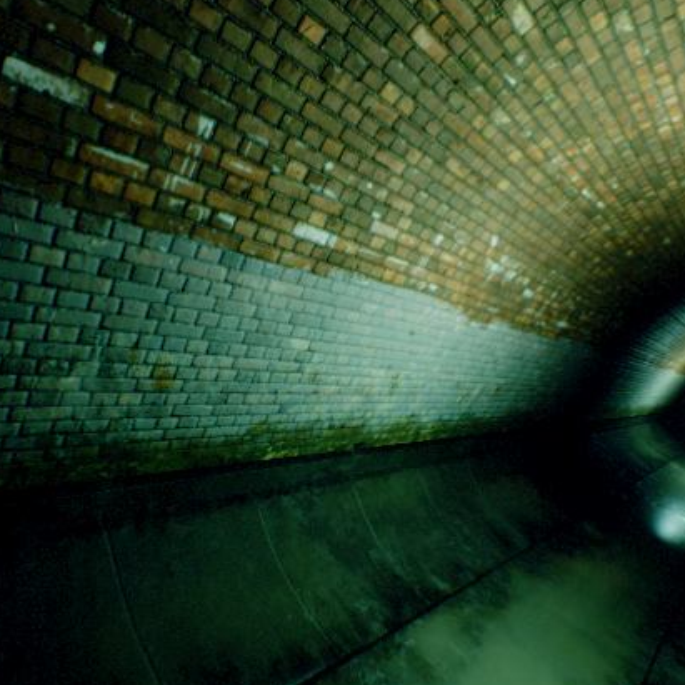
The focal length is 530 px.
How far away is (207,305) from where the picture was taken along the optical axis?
3.05 metres

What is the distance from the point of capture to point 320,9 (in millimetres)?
2489

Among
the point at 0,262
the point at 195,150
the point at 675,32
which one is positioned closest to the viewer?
the point at 0,262

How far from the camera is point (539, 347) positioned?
719 cm

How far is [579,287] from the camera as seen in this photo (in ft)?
22.3

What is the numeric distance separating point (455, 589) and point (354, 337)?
104 inches

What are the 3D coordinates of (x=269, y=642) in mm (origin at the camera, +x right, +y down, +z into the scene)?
(-483, 1972, 3250)

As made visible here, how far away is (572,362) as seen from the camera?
28.4 feet

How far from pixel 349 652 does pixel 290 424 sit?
1.74 metres

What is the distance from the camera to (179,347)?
306cm

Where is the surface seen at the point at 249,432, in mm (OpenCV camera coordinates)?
(-701, 685, 3904)

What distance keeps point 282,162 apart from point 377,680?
344 cm

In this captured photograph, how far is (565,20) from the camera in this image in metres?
3.12

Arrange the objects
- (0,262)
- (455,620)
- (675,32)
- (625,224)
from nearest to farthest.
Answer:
(0,262), (675,32), (455,620), (625,224)

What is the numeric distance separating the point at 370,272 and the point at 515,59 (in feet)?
4.81

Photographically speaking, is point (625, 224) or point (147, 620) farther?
point (625, 224)

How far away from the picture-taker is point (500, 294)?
18.0 feet

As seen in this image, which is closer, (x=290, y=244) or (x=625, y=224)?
(x=290, y=244)

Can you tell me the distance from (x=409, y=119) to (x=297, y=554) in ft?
10.2

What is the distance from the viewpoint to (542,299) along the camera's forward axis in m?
6.29

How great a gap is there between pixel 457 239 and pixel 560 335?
12.6ft

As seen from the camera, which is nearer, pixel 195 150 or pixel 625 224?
pixel 195 150

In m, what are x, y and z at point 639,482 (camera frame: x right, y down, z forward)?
(6.85, 3.29, 12.27)
